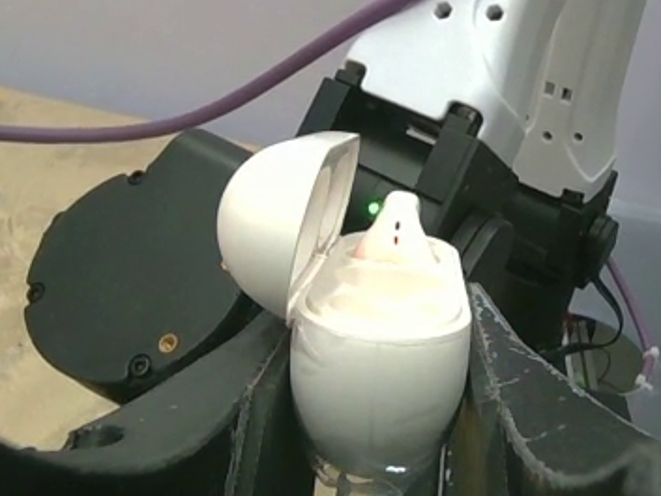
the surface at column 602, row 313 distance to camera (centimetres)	58.7
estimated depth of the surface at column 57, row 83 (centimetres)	83.2
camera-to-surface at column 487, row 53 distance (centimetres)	23.9
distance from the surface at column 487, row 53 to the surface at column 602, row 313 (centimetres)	40.6
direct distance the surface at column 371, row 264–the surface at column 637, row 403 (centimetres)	44.8
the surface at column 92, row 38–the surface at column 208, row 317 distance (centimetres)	71.5
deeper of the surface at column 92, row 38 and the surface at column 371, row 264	surface at column 92, row 38
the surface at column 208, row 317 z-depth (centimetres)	16.3
